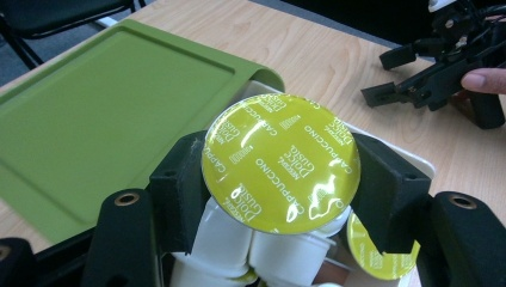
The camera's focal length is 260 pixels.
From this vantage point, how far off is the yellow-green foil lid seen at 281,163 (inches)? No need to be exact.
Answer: ~3 inches
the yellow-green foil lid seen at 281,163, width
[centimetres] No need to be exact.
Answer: ~5 centimetres
